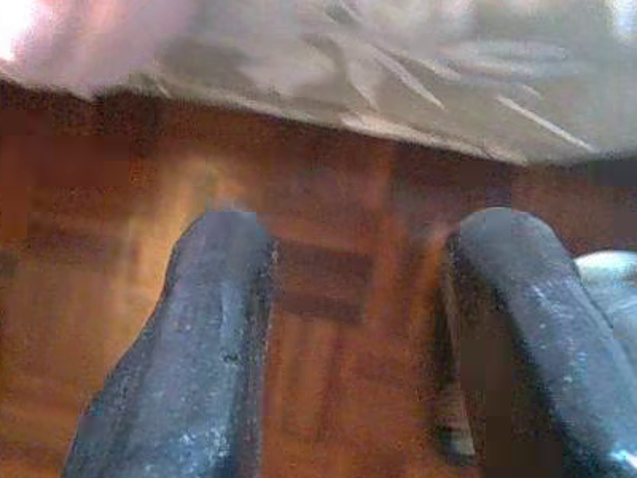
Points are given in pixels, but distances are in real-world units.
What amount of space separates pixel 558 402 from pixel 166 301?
0.140 feet

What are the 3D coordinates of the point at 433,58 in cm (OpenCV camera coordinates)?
(5.9, -9.2, 32.5)

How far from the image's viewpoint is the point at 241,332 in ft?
0.228

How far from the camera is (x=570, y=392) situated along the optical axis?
0.062m

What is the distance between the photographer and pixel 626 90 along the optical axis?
311 millimetres

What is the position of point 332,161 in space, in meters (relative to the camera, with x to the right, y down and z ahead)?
(0.014, -0.081, 0.676)

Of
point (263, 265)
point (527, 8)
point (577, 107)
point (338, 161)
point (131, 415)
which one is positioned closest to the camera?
point (131, 415)

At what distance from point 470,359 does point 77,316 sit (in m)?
0.691

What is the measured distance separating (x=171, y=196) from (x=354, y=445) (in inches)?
12.86

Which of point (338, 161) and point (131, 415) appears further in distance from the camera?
point (338, 161)

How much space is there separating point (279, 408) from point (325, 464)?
0.250 ft

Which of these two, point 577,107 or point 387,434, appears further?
point 387,434

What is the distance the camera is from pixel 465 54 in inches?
12.37

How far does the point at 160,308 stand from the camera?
75 mm

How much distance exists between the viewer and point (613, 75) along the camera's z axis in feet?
0.990

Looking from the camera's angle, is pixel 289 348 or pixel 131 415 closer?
pixel 131 415

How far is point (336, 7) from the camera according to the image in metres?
0.304

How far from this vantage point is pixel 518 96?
1.114 ft

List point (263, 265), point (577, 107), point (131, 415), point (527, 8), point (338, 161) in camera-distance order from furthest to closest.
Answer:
point (338, 161), point (577, 107), point (527, 8), point (263, 265), point (131, 415)

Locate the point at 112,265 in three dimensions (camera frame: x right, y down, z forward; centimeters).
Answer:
(-22.3, 2.8, 70.1)

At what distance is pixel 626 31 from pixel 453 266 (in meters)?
0.225

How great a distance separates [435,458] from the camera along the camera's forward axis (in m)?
0.684

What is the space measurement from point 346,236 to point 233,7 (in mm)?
389
